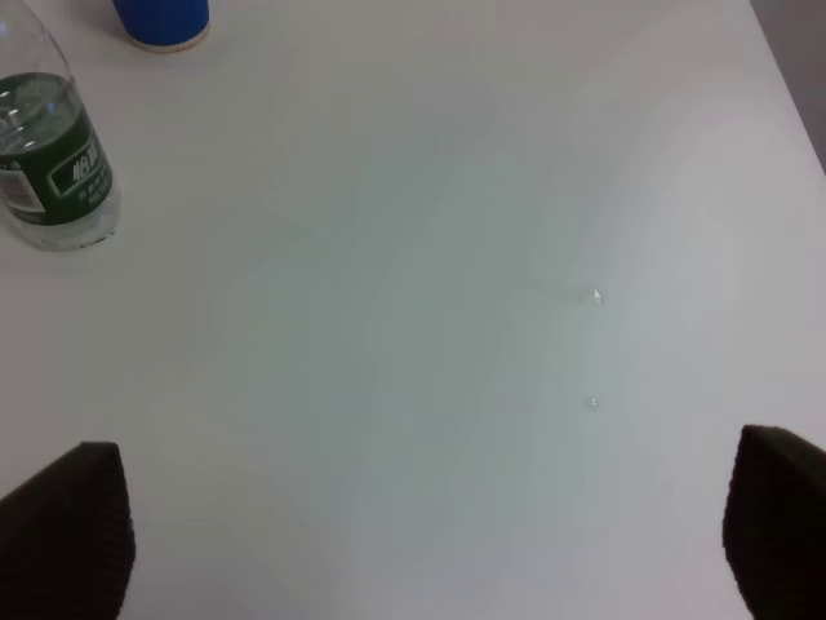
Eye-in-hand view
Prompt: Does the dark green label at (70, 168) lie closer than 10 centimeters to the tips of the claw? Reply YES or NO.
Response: NO

